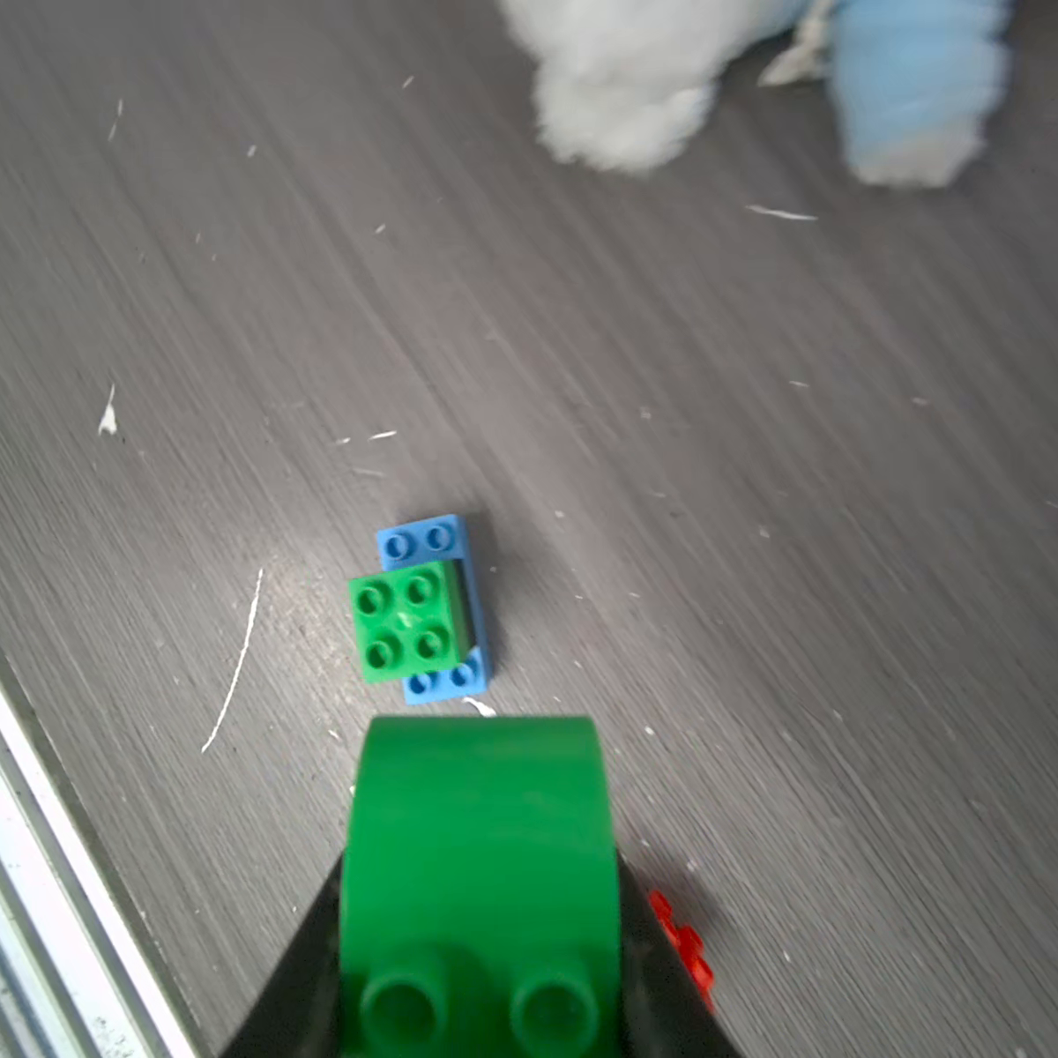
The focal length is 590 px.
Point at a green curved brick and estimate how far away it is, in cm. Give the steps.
Position in the image: (478, 890)
Opposite edges: (342, 887), (617, 887)
Apparent size = 617 - 342 = 275 px
Physical size ≈ 3.2 cm
Distance from the camera = focal length * physical size / apparent size = 590 * 3.2 / 275 = 6.9 cm
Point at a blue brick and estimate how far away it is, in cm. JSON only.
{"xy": [436, 538], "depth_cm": 22.7}
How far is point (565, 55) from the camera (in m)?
0.20
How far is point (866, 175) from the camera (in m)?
0.20
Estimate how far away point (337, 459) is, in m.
0.25
